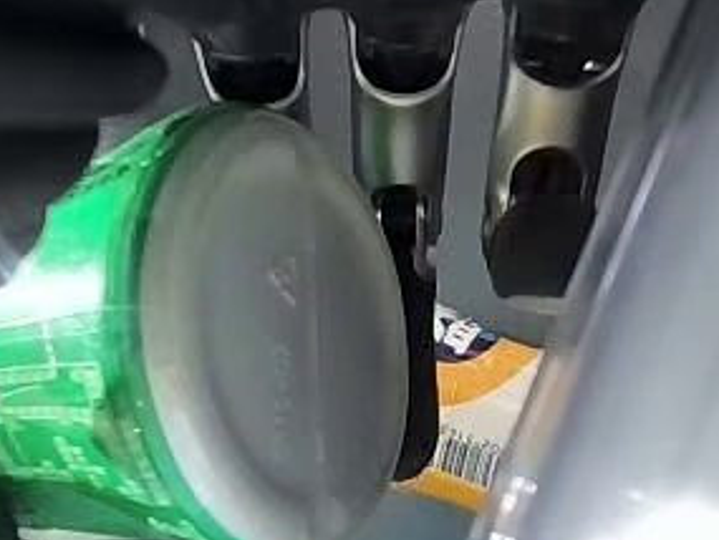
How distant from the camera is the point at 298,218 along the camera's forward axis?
0.333ft

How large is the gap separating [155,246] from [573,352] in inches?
2.01

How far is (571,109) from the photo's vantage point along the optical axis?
0.114 meters

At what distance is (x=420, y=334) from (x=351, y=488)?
0.110 feet

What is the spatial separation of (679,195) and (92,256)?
6.5 centimetres

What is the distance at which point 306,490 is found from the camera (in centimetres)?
9.6

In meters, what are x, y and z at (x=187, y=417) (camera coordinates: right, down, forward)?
(-0.019, 0.016, 0.084)

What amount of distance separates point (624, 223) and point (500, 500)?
0.037m

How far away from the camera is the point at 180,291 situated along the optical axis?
8.7 cm

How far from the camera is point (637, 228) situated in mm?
95

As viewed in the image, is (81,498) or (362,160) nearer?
(81,498)

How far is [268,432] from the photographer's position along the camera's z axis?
9.2 cm

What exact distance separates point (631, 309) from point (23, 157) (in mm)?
66

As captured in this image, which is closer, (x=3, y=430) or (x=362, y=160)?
(x=3, y=430)

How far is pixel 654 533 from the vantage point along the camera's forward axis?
0.278 feet

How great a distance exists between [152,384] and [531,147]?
67 millimetres

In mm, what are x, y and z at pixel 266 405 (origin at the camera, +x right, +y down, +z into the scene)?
(-11, 16, 92)

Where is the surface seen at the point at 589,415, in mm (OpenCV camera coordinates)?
(27, 17, 94)

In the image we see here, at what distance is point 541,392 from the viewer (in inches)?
3.96

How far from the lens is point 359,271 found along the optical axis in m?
0.110
